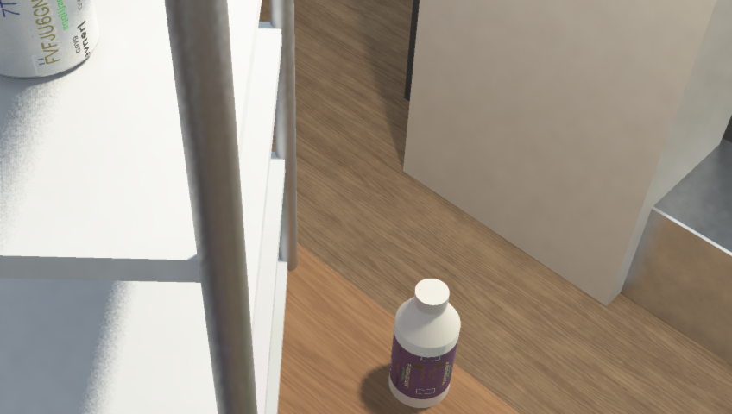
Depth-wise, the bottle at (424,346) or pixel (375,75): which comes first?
The bottle at (424,346)
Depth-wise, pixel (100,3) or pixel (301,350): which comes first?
Pixel (100,3)
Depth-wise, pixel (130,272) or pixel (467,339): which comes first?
Pixel (130,272)
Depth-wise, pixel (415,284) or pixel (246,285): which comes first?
Pixel (246,285)
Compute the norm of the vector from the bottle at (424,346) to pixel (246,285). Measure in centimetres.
43.0 cm
